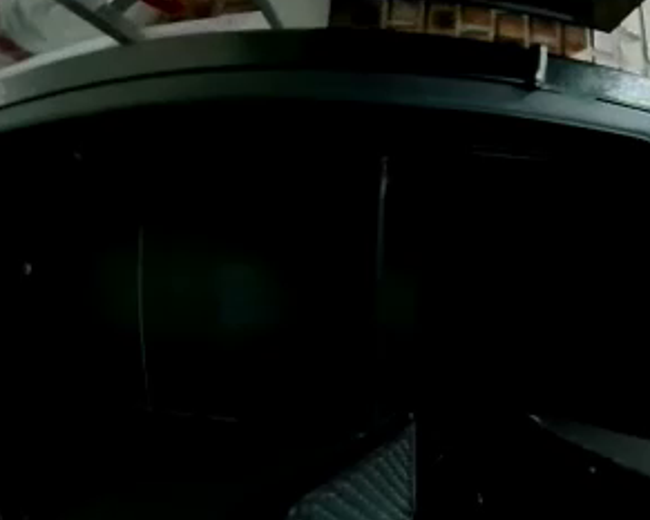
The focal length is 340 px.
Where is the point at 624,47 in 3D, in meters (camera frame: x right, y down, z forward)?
(0.507, -0.407, 0.384)

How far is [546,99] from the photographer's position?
0.117 meters

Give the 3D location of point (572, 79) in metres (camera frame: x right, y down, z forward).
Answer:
(0.106, -0.086, 0.113)

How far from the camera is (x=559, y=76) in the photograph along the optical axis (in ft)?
0.375

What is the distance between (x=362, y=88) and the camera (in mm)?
135

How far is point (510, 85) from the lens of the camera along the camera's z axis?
120 millimetres

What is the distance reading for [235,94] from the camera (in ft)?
0.487

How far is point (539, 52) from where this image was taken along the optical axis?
0.367ft

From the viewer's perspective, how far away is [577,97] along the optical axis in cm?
11.3

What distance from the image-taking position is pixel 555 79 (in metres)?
0.115

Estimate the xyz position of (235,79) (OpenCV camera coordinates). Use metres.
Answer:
(-0.044, -0.079, 0.148)

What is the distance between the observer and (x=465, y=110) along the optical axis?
0.127 m
